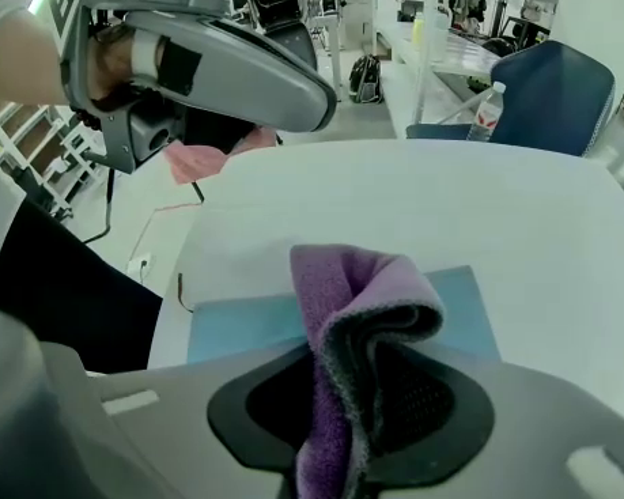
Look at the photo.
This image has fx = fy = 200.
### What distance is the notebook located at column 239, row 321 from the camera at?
0.151 m

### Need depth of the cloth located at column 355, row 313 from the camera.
0.083 m

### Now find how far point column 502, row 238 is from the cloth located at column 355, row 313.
0.157 m

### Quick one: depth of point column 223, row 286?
0.172 m

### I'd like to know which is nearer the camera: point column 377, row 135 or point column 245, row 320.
point column 245, row 320

